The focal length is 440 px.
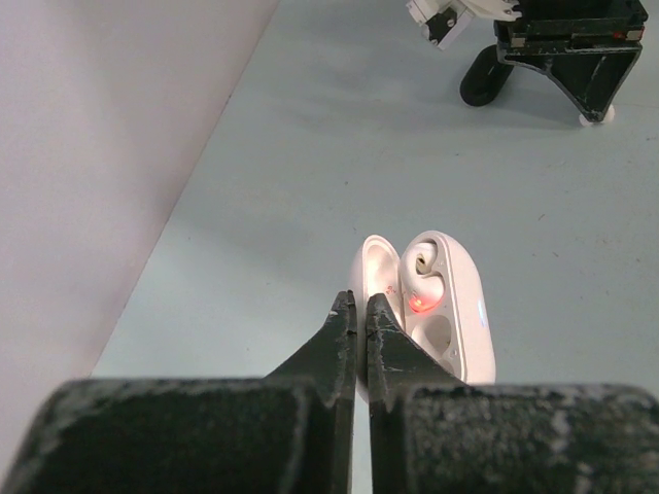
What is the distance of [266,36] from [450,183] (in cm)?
38.0

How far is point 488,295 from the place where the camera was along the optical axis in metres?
0.39

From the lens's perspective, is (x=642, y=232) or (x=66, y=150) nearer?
(x=642, y=232)

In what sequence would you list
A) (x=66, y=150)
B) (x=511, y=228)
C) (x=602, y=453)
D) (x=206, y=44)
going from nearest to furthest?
(x=602, y=453), (x=511, y=228), (x=66, y=150), (x=206, y=44)

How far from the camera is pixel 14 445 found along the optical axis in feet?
1.96

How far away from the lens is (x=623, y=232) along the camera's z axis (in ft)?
1.13

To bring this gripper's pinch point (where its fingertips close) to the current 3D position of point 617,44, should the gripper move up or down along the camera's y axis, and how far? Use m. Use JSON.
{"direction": "up", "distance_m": 0.164}

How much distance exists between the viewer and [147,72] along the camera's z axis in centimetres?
56.0

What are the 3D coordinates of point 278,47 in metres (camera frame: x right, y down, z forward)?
(-0.069, -0.276, 0.622)

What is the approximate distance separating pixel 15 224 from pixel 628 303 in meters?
0.61

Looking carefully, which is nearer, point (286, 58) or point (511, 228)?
point (511, 228)

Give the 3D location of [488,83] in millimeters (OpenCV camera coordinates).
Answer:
(156, -160, 421)

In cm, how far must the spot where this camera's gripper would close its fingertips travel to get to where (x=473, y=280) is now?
3.9

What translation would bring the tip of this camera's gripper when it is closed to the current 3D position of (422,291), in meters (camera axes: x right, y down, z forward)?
(0.019, -0.004, 0.000)

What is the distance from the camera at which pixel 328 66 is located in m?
0.56

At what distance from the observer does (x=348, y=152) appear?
511 millimetres

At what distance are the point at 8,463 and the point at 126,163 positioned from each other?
1.355 ft

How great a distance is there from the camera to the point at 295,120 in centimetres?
56.7

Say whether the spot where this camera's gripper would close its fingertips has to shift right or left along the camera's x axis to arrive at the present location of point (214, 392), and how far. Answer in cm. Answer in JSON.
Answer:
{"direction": "left", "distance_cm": 2.1}

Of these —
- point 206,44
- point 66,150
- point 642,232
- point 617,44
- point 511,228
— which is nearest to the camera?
point 617,44

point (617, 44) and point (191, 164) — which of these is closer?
point (617, 44)

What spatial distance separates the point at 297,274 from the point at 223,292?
0.10 m

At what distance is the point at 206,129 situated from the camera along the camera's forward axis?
2.108ft

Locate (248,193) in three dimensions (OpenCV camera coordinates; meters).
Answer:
(-0.101, -0.067, 0.572)

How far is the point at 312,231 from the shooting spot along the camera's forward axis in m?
0.51

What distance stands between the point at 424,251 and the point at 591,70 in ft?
0.91

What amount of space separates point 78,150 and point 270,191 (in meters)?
0.22
